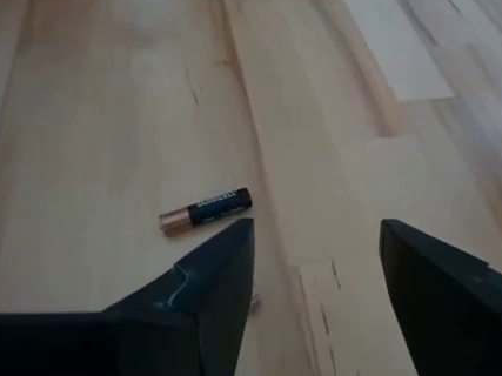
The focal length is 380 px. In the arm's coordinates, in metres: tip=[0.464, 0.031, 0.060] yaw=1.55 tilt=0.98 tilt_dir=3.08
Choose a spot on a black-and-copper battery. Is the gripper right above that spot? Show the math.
Black-and-copper battery: pixel (232, 202)
Going straight down, the gripper lands at: (293, 304)
Gap right in the image ≈ -0.029 m
Gap up in the image ≈ 0.045 m
Image right, in the arm's axes = (cos(yaw), sin(yaw)) = (cos(1.55), sin(1.55)) = (0.021, 1.000)
Image up, in the arm's axes = (-sin(yaw), cos(yaw)) = (-1.000, 0.021)
Move = gap right · image right + gap up · image up = -0.029 · (0.021, 1.000) + 0.045 · (-1.000, 0.021) = (-0.046, -0.028) m
Target = tip + move = (0.464, 0.031) + (-0.046, -0.028) = (0.418, 0.003) m
Distance to move = √((-0.046)² + (-0.028)²) = 0.054 m
Lined up (within 0.02 m)? 0.054 ≥ 0.02, so no
